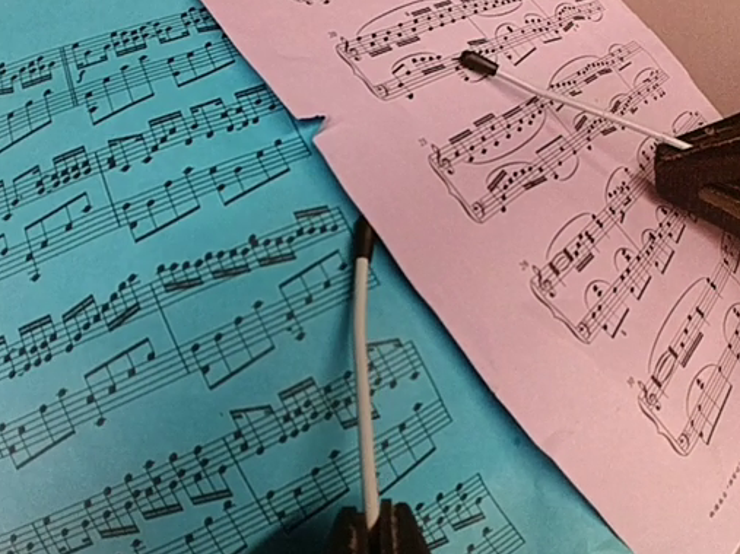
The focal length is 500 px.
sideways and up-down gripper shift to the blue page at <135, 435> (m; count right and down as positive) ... (-0.05, -0.01)
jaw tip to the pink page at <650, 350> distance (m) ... 0.10
